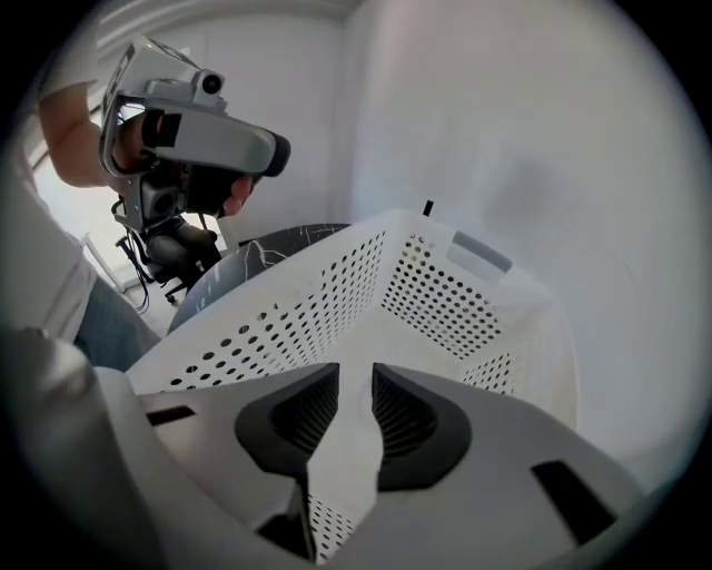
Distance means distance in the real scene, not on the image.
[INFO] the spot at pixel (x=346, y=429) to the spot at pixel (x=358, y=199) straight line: 1086 millimeters
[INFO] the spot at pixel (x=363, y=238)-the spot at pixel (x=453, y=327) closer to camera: the spot at pixel (x=363, y=238)
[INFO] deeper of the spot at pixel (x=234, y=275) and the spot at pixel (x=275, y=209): the spot at pixel (x=275, y=209)
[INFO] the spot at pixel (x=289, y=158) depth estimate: 1130 millimeters
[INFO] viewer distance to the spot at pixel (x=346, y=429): 208 millimeters
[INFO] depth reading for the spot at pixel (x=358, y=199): 997 millimeters
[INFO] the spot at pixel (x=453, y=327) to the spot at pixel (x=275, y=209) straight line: 1646 millimeters
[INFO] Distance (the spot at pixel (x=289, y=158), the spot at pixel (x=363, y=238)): 1457 millimeters
